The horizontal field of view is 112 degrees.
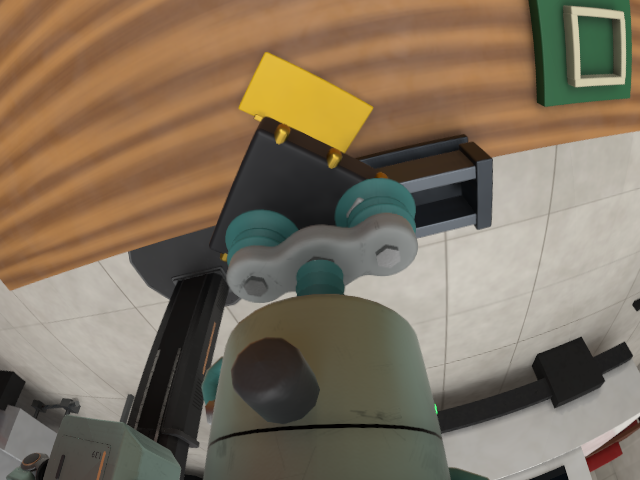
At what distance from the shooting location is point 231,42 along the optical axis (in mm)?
263

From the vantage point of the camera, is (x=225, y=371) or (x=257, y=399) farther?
(x=225, y=371)

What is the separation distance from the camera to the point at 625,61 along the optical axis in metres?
0.216

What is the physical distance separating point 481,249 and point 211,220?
1490 millimetres

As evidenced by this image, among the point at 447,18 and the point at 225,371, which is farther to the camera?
the point at 447,18

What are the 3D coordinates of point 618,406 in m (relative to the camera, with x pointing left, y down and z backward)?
(-2.470, 1.378, -1.633)

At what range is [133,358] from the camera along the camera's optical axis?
2.119 metres

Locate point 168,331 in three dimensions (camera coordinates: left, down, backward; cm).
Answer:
(52.2, 31.5, -101.2)

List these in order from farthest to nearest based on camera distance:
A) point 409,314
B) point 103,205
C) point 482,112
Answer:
point 409,314 → point 103,205 → point 482,112

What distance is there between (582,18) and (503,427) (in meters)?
2.726

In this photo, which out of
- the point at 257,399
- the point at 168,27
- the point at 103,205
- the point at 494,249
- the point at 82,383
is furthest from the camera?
the point at 82,383

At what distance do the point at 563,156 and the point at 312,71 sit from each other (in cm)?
149.0

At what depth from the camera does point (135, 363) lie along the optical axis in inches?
85.20

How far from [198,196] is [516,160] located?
135.9 cm

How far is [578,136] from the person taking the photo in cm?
31.3

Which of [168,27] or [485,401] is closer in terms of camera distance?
[168,27]

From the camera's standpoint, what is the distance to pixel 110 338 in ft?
6.468

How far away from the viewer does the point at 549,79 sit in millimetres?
260

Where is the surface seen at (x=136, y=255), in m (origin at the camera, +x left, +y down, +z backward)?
(0.743, 0.063, -1.179)

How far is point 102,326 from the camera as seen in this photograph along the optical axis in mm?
1888

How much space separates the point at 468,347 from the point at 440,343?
264 millimetres

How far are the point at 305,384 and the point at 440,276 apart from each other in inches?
67.46

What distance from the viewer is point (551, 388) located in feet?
6.493
